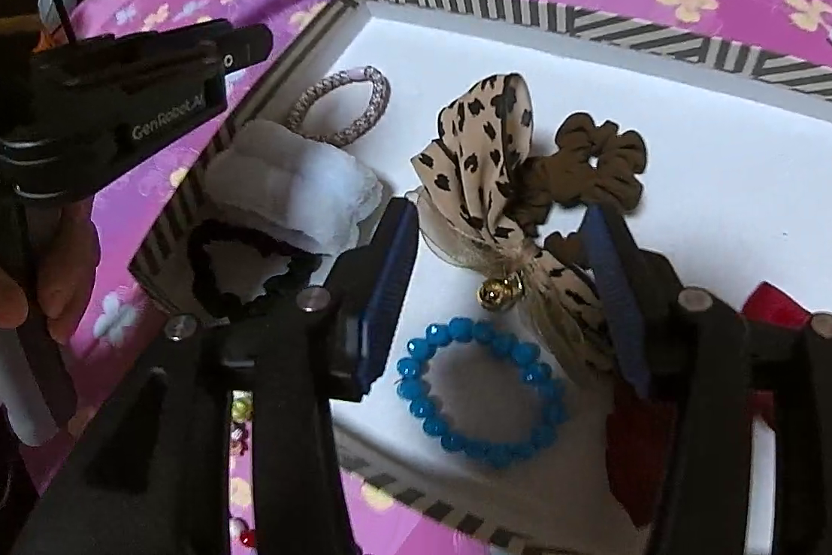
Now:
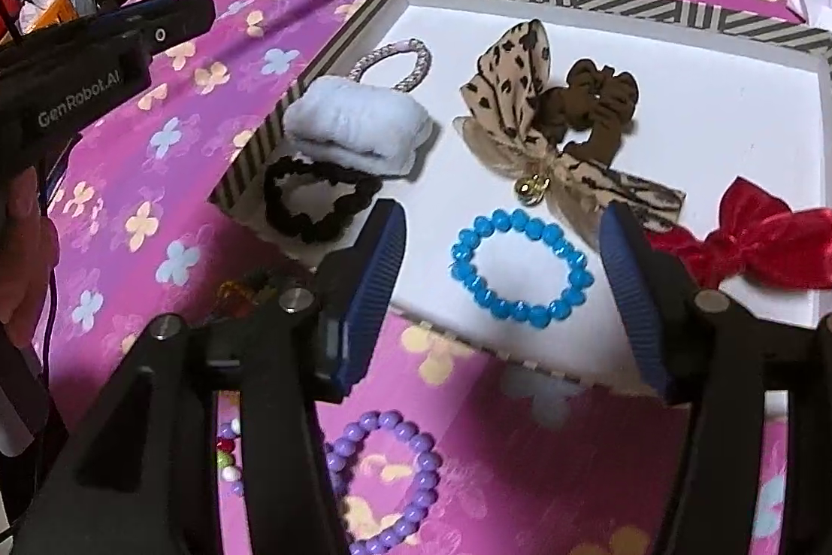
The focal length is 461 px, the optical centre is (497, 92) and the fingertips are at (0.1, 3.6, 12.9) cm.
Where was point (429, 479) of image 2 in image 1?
out of view
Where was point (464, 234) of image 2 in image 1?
[415, 344]
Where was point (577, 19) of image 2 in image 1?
[574, 50]
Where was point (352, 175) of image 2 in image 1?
[286, 249]
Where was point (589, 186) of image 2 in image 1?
[574, 301]
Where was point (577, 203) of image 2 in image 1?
[557, 320]
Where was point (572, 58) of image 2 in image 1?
[564, 109]
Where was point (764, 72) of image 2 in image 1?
[802, 130]
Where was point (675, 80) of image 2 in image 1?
[694, 140]
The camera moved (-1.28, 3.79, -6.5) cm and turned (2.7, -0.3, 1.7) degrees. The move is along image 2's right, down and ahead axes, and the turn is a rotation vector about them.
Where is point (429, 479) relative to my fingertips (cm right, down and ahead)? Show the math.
In image 1: out of view, so can't triangulate
Depth by eye ~ 14.2 cm
Right of the camera ~ -2.9 cm
Down from the camera ~ 16.4 cm
From the fingertips = (right, down, depth) - fingertips = (-2.9, 16.4, 14.2) - (0.1, 3.6, 12.9) = (-3.0, 12.8, 1.3) cm
If I closed now, would that point be between the fingertips? no
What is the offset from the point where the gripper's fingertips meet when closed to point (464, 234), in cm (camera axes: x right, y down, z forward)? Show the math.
In image 1: (415, 344)
Lens distortion: too large to triangulate
Depth by eye ~ 22.1 cm
Right of the camera ~ -1.6 cm
Down from the camera ~ 7.0 cm
From the fingertips = (right, down, depth) - fingertips = (-1.6, 7.0, 22.1) - (0.1, 3.6, 12.9) = (-1.7, 3.4, 9.2) cm
If I closed now, would that point be between the fingertips? no
